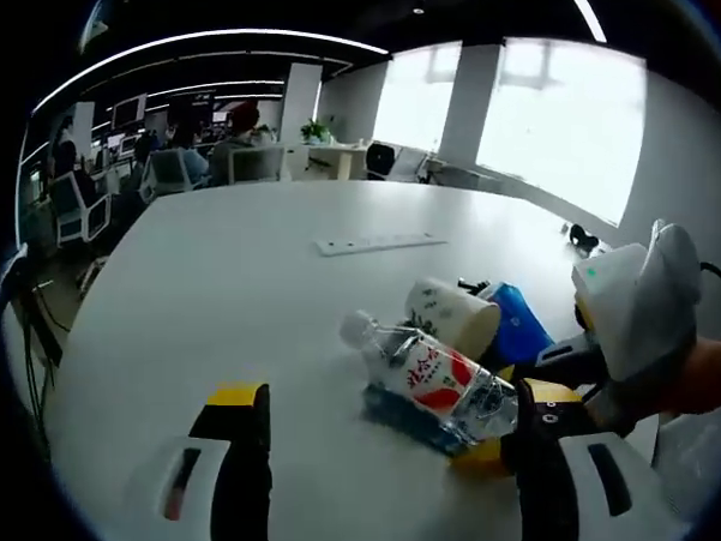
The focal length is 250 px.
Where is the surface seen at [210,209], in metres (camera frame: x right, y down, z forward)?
(-0.397, -0.161, 0.570)

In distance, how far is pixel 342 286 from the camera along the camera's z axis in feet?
1.13

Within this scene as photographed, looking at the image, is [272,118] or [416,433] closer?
[416,433]

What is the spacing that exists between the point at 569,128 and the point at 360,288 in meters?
2.64

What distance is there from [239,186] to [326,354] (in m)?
0.78

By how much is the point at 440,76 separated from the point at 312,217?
11.888ft

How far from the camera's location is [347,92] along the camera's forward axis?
15.134ft

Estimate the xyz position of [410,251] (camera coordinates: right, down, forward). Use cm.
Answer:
(9.5, -3.7, 47.3)

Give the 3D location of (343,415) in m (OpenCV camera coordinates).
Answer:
(-0.016, 0.118, 0.184)

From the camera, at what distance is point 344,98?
471.2 cm

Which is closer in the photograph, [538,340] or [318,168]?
[538,340]

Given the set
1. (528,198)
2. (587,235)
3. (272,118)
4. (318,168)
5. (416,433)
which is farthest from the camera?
(272,118)

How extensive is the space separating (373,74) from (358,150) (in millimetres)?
2323

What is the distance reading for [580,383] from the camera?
123 mm

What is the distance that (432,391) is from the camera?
0.16 metres

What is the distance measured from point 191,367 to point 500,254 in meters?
0.61

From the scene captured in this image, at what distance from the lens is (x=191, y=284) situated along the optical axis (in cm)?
30.1

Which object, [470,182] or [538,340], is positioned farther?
[470,182]

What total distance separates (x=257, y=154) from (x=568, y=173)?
265.8 cm

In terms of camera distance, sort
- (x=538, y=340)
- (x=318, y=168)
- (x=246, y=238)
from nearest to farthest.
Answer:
(x=538, y=340)
(x=246, y=238)
(x=318, y=168)

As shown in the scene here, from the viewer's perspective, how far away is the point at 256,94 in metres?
4.63

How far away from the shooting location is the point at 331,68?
4489 mm

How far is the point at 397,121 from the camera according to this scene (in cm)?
362.8
